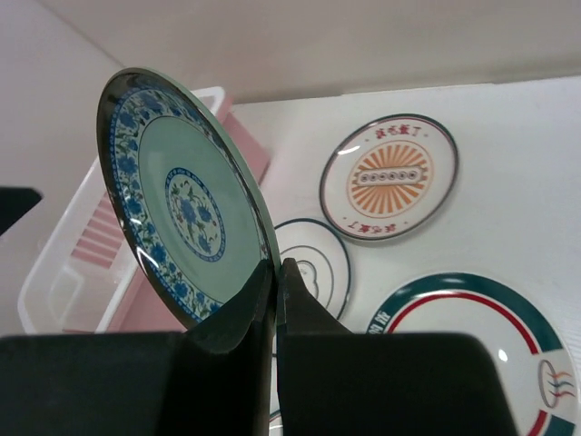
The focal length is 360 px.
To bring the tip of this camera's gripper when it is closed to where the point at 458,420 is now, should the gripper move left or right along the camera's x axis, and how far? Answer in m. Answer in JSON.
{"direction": "right", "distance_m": 0.019}

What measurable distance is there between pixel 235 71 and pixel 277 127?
13.3 cm

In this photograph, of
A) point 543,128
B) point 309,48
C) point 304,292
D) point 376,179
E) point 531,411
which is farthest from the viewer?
point 309,48

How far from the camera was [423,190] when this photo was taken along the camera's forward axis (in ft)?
1.36

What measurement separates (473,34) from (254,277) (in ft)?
1.36

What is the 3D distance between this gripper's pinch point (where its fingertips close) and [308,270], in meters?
0.32

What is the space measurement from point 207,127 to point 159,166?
0.06 meters

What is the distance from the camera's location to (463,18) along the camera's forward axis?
379 millimetres

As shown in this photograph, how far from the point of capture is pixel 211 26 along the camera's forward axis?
22.04 inches

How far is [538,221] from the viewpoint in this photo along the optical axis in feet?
1.10

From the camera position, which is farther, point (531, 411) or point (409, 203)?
point (409, 203)

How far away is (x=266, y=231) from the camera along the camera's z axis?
0.434ft

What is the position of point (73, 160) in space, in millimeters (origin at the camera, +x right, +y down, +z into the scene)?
(-489, -134, 793)

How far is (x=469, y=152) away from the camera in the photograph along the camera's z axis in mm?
407

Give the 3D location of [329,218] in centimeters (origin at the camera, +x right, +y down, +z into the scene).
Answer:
(4.7, -0.3, 46.5)

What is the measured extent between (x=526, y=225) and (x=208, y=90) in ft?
1.42

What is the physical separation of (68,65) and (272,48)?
0.49m

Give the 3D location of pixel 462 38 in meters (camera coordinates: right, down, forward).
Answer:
(0.193, -0.206, 0.402)

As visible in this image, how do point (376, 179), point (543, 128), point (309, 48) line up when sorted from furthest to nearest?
1. point (309, 48)
2. point (376, 179)
3. point (543, 128)

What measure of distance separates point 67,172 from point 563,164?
0.88 m

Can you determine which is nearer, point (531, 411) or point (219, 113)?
point (531, 411)

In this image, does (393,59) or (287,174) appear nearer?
(393,59)

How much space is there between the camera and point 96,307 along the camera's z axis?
1.949 feet

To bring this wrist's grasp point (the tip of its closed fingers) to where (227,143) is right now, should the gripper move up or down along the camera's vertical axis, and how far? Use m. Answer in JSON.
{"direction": "up", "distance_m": 0.047}

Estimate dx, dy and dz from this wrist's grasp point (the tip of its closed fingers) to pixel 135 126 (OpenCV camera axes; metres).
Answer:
(-0.073, -0.066, 0.030)

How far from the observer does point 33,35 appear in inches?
27.71

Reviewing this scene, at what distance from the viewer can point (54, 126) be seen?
755mm
